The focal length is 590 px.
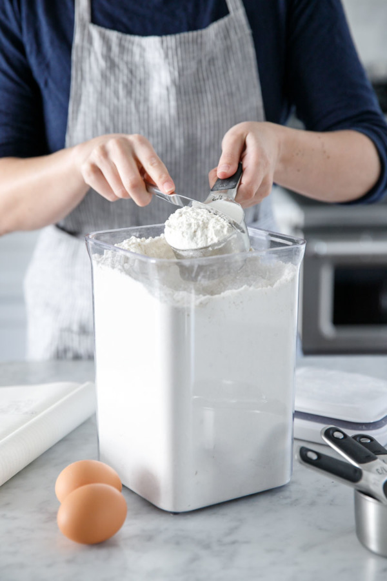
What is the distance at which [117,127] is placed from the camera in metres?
1.04

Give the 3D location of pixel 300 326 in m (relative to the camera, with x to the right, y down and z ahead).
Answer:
(0.36, 0.12, 1.96)

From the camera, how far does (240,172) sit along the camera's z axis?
670mm

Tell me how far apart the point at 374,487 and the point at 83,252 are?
79 centimetres

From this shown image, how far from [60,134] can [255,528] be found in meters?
0.80

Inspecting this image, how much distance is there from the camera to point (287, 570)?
1.44 ft

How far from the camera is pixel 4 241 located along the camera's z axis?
2.05 metres

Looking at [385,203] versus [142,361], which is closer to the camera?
[142,361]

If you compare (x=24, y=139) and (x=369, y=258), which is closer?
(x=24, y=139)

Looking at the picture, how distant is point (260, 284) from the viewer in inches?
20.0

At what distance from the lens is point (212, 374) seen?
0.50 meters

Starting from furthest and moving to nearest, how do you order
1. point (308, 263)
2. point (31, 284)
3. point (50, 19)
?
point (308, 263)
point (31, 284)
point (50, 19)

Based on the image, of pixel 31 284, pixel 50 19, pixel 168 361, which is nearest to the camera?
pixel 168 361

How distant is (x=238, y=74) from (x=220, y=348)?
70cm

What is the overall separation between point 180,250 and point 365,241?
5.03 ft

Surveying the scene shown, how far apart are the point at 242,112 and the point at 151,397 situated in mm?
694

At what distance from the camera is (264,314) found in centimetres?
51

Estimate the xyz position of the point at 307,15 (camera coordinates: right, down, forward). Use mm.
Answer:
(198, -477, 1023)

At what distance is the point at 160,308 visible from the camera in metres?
0.48

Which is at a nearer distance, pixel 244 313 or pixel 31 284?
pixel 244 313

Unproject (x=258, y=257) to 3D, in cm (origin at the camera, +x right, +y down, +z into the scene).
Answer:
(6, -3, 50)

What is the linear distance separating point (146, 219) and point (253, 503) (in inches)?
25.5

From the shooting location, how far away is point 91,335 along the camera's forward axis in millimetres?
1104
